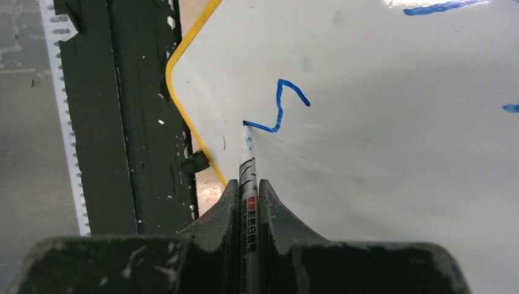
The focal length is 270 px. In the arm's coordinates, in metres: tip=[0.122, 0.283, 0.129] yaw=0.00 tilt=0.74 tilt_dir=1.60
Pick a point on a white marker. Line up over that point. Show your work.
White marker: pixel (248, 172)
Spot straight below the gripper: (255, 167)
Offset right in the image: about -0.003 m
Offset up in the image: about 0.007 m
Image right, in the arm's axes = (cos(yaw), sin(yaw)) = (cos(0.00), sin(0.00)) = (1.000, 0.000)
Image up, in the arm's axes = (-sin(yaw), cos(yaw)) = (0.000, 1.000)
Move = offset right * image right + offset up * image up = -0.003 * (1.000, 0.000) + 0.007 * (0.000, 1.000) = (-0.003, 0.007) m
Target = tip + move = (0.122, 0.283) + (-0.003, 0.007) = (0.119, 0.290) m
Length of the move = sqrt((-0.003)^2 + 0.007^2) = 0.008 m
Already lined up (within 0.02 m)? 0.008 < 0.02, so yes
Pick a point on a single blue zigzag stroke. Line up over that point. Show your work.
Single blue zigzag stroke: pixel (281, 110)
Spot straight below the gripper: (255, 167)
Offset right in the image: about 0.017 m
Offset up in the image: about 0.042 m
Image right, in the arm's axes = (cos(yaw), sin(yaw)) = (cos(0.00), sin(0.00)) = (1.000, 0.000)
Image up, in the arm's axes = (-sin(yaw), cos(yaw)) = (0.000, 1.000)
Move = offset right * image right + offset up * image up = 0.017 * (1.000, 0.000) + 0.042 * (0.000, 1.000) = (0.017, 0.042) m
Target = tip + move = (0.122, 0.283) + (0.017, 0.042) = (0.139, 0.325) m
Length of the move = sqrt(0.017^2 + 0.042^2) = 0.045 m
Already lined up (within 0.02 m)? 0.045 >= 0.02, so no
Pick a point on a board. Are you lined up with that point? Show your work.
Board: pixel (379, 154)
Spot straight below the gripper: (255, 167)
Offset right in the image: about 0.067 m
Offset up in the image: about 0.019 m
Image right, in the arm's axes = (cos(yaw), sin(yaw)) = (cos(0.00), sin(0.00)) = (1.000, 0.000)
Image up, in the arm's axes = (-sin(yaw), cos(yaw)) = (0.000, 1.000)
Move = offset right * image right + offset up * image up = 0.067 * (1.000, 0.000) + 0.019 * (0.000, 1.000) = (0.067, 0.019) m
Target = tip + move = (0.122, 0.283) + (0.067, 0.019) = (0.189, 0.302) m
Length of the move = sqrt(0.067^2 + 0.019^2) = 0.070 m
Lined up (within 0.02 m)? 0.070 >= 0.02, so no
